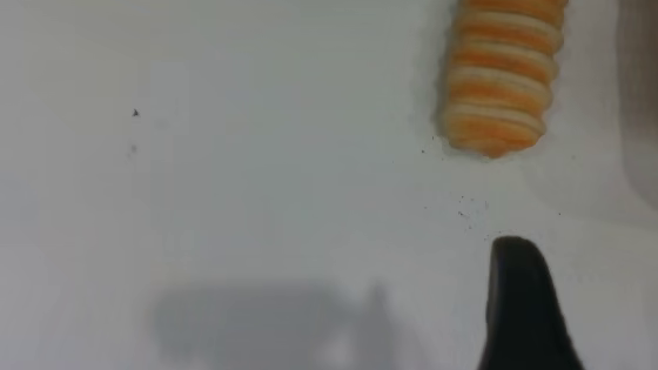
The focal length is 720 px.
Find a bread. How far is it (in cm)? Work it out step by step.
Position in the image: (505, 52)
Edges: (450, 27), (561, 48)
Size in the image = sqrt((561 - 450)^2 + (48 - 27)^2) = 113 px
Physical size: about 6.6 cm
Depth = focal length * physical size / size in the image = 720 * 6.6 / 113 = 42.1 cm
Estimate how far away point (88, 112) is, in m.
0.41
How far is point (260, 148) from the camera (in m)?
0.41
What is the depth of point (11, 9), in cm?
41.5
